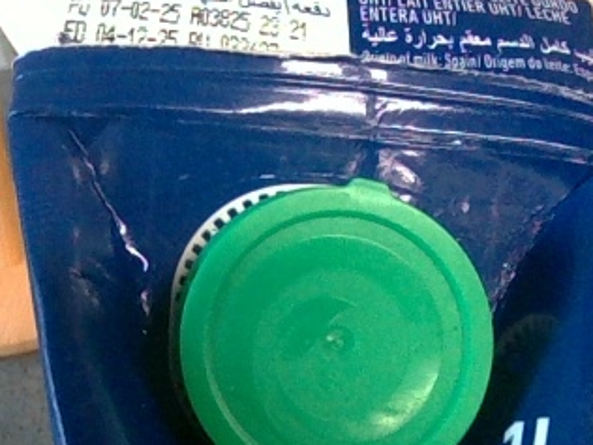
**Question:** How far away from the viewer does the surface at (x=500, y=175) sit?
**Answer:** 0.083 metres

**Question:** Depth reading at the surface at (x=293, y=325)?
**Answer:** 0.071 metres

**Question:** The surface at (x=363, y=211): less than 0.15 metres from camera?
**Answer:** Yes

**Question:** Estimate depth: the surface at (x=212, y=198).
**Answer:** 0.078 metres

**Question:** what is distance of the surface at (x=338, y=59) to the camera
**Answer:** 0.085 metres

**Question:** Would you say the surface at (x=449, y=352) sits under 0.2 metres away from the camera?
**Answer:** Yes

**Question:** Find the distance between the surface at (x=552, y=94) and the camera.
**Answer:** 0.086 metres

